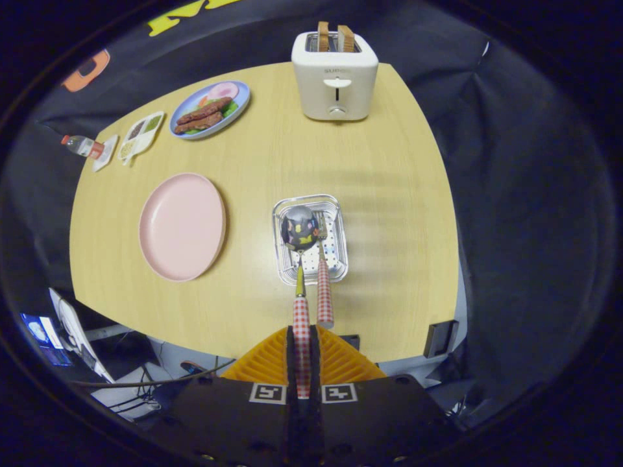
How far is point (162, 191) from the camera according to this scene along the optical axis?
1.058ft

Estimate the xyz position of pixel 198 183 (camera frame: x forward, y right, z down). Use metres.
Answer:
(0.327, -0.203, -0.104)

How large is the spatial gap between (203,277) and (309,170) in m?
0.276

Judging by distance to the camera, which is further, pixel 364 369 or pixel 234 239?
pixel 234 239

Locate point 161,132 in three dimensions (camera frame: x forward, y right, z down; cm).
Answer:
(36.7, -38.3, -30.2)

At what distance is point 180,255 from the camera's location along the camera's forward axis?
32.3 centimetres

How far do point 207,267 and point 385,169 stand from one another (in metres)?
0.350

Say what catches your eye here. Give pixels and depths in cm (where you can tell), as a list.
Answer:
- pink plate [182, 227]: 32.9 cm
- spoon [300, 259]
- table [394, 194]: 31.9 cm
- fork [324, 292]
- toaster [335, 78]
- bottle [82, 146]

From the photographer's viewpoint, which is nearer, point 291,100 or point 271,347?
point 271,347

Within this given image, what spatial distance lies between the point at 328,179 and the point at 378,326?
28.2 centimetres

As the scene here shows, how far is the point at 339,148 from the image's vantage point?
0.337m

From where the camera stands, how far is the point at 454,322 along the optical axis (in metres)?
0.260

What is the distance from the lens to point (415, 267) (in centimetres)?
29.7

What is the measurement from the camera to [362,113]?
12.02 inches

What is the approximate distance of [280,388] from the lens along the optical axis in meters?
0.059

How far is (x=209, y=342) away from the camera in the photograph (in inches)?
11.94

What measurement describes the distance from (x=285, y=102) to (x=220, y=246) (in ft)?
1.179

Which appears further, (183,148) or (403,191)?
(183,148)
